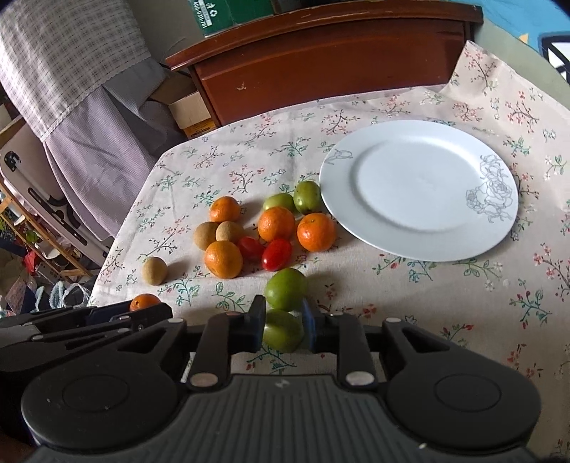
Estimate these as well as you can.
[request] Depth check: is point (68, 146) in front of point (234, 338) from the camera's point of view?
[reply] Nope.
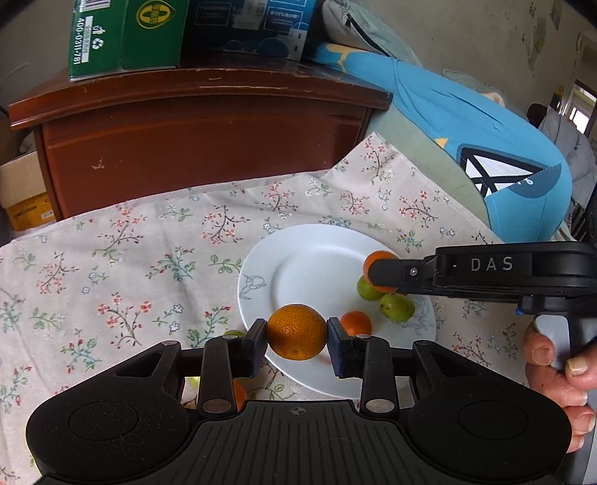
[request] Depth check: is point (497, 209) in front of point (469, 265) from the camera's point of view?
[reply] Nope.
